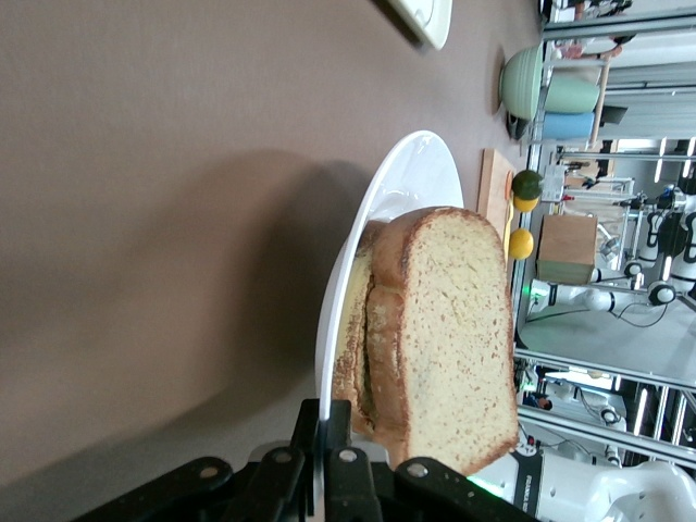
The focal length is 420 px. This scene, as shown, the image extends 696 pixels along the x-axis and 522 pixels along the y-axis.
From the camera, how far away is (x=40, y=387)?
0.115 m

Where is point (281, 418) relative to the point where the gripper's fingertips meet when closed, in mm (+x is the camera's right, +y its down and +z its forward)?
(-27, 19, 60)

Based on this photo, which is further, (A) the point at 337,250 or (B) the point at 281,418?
(A) the point at 337,250

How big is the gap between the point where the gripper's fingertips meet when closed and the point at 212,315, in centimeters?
6.3

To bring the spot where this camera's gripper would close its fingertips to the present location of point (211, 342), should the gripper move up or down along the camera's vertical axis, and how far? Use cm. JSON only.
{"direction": "up", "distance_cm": 3.1}

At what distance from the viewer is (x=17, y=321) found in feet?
0.356

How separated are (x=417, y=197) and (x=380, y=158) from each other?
0.237 feet

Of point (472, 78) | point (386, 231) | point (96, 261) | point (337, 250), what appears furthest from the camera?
point (472, 78)

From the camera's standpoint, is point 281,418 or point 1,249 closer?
point 1,249

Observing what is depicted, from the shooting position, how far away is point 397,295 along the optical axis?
0.554 ft

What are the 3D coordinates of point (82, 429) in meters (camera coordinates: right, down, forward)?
(-0.082, 0.050, 0.128)

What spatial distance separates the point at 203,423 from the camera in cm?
17.5

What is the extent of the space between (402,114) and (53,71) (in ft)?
0.864

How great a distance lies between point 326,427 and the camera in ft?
0.450

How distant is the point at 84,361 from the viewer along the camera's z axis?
0.126 metres

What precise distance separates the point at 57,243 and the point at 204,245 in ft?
0.179

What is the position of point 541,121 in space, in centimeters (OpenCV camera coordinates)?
(45.5, -34.8, 100.6)

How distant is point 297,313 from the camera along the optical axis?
229mm

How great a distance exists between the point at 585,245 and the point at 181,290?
2966mm

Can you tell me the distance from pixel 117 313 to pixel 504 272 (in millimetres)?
176

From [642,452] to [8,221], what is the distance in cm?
153.6

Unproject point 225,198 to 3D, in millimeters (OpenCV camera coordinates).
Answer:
(-51, -27, 170)

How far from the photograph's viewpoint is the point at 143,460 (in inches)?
5.89

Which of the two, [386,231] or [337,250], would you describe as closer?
[386,231]

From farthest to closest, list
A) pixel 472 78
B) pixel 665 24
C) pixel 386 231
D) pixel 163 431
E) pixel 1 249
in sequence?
1. pixel 665 24
2. pixel 472 78
3. pixel 386 231
4. pixel 163 431
5. pixel 1 249

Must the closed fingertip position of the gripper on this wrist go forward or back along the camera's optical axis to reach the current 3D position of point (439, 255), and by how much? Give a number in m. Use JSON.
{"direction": "forward", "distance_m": 0.020}

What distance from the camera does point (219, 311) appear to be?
17.5cm
